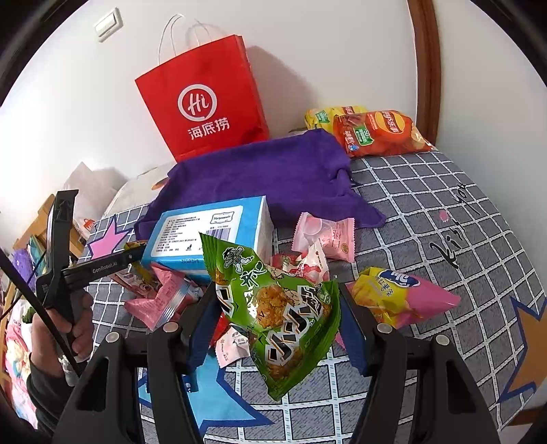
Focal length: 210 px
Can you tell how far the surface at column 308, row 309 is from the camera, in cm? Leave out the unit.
8.9
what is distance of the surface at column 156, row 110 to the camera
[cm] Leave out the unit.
33.9
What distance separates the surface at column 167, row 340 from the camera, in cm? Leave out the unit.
6.4
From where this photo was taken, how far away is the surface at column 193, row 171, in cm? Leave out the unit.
42.6
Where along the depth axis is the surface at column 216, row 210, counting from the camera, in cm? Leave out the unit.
23.9
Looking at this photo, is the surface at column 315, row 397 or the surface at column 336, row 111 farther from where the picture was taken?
surface at column 336, row 111
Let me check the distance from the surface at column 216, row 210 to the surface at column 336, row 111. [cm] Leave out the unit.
35.9
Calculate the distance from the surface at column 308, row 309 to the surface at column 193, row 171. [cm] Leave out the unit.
42.7
